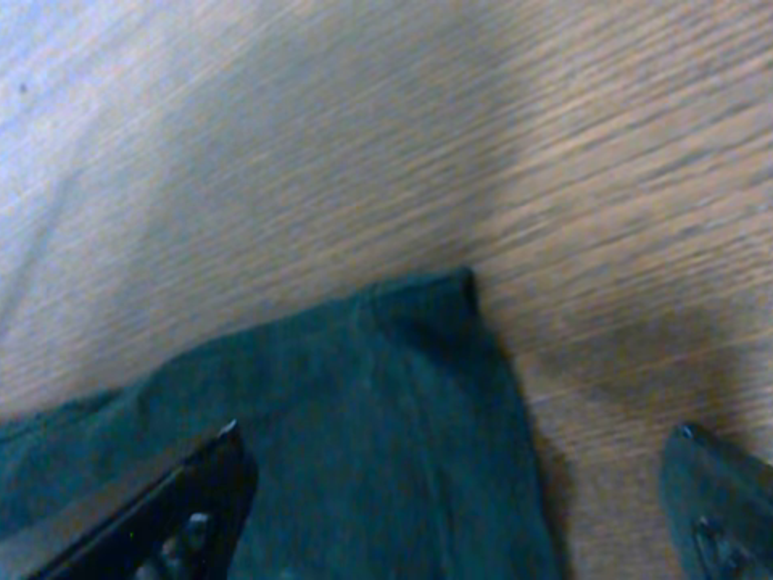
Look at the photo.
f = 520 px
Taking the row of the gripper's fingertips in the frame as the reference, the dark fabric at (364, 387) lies above it.
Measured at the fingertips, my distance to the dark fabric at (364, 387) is 3.7 cm.
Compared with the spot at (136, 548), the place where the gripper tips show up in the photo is higher.
